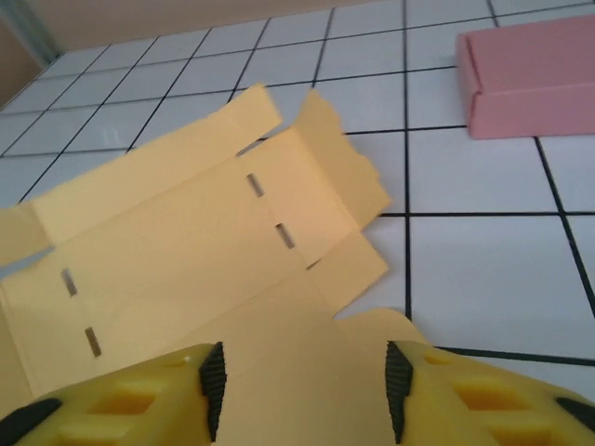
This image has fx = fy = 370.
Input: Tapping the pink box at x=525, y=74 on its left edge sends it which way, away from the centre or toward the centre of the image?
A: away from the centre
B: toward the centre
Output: A: away from the centre
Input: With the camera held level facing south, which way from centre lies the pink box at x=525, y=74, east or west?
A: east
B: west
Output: B: west
